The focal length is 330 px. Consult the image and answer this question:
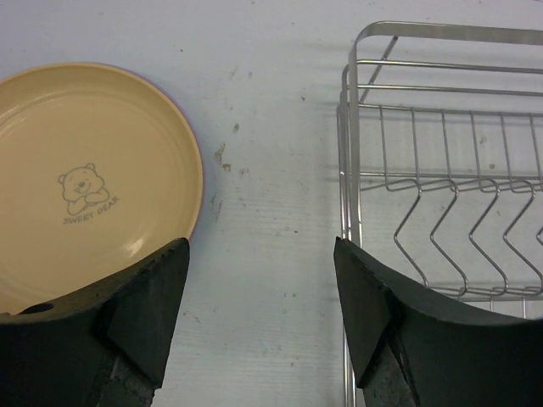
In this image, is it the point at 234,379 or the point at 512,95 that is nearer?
the point at 234,379

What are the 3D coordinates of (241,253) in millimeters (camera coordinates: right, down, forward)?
(-31, 41, 290)

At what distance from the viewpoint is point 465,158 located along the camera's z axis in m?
0.321

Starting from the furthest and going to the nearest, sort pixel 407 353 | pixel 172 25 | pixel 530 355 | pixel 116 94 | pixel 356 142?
pixel 172 25
pixel 116 94
pixel 356 142
pixel 407 353
pixel 530 355

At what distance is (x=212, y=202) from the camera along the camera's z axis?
0.293 m

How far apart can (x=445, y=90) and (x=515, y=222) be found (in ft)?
0.481

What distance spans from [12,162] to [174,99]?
13.6 centimetres

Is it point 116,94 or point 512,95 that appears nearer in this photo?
point 116,94

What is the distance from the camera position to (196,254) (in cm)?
28.5

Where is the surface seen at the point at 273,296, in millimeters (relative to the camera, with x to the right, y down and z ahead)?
(-3, 78, 288)

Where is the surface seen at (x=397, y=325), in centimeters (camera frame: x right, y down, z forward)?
(2.8, 2.8, 7.7)

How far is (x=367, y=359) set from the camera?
0.097m

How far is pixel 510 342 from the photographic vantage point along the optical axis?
0.044 metres

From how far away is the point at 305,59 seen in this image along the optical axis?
0.319 metres

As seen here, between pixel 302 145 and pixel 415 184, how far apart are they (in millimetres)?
114

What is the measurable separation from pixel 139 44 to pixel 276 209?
0.198 meters

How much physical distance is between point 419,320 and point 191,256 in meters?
0.241

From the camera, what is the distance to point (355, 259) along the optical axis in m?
0.115

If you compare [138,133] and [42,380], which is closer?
[42,380]

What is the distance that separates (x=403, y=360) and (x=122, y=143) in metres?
0.257

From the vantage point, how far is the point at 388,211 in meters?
0.307

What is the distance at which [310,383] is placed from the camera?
28.2cm

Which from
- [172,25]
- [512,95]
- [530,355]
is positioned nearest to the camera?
[530,355]
